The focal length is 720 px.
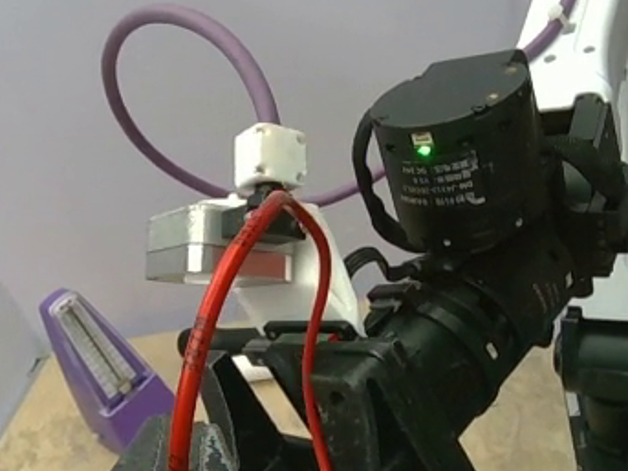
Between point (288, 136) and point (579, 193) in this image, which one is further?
point (579, 193)

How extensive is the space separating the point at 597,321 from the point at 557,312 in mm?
273

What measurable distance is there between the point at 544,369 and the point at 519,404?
0.052 meters

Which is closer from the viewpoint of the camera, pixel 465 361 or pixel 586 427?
pixel 465 361

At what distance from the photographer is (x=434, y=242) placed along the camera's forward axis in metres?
0.279

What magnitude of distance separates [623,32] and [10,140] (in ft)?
2.396

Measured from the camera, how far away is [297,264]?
0.238m

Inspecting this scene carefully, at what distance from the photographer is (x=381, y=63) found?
2.579 feet

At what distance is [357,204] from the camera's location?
2.876 feet

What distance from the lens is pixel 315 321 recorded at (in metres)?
0.229

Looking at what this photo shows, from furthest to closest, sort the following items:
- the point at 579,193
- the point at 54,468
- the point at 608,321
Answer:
the point at 54,468
the point at 608,321
the point at 579,193

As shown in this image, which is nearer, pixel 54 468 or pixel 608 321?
pixel 608 321

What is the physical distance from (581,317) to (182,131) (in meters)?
0.502

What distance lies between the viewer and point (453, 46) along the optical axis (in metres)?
0.767

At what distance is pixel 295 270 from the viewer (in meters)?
0.238

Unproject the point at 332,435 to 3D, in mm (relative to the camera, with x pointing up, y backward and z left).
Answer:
(-62, -220, -6)

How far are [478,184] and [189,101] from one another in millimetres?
627

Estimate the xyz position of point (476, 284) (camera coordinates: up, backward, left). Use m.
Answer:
(-0.019, -0.279, -0.061)

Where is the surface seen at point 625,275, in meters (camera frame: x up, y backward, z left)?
(-0.030, -0.535, -0.219)

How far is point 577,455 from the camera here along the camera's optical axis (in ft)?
2.084

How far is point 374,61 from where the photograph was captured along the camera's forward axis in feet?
2.580

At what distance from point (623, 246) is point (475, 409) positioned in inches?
4.61

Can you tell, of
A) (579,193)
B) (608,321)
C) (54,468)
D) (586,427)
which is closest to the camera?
(579,193)
